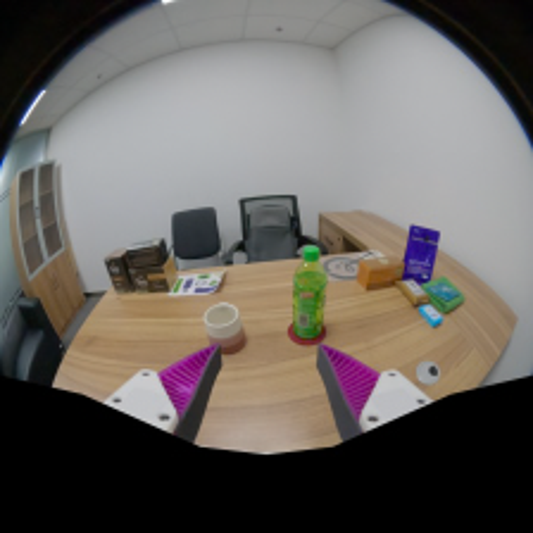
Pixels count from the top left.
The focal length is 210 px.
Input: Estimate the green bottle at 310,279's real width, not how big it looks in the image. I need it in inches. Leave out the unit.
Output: 2
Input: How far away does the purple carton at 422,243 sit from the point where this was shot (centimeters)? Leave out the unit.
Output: 53
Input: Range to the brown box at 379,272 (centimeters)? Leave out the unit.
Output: 55
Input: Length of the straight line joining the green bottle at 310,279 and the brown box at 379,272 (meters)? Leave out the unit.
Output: 0.31
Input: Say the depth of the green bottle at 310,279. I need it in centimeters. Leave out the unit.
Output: 36
